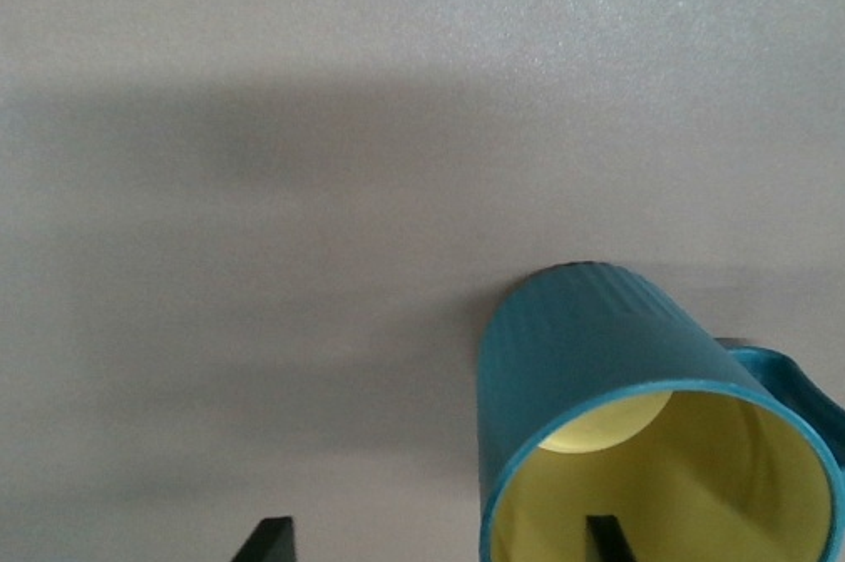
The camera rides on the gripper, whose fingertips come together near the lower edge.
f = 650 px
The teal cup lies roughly 0.09 m from the fingertips.
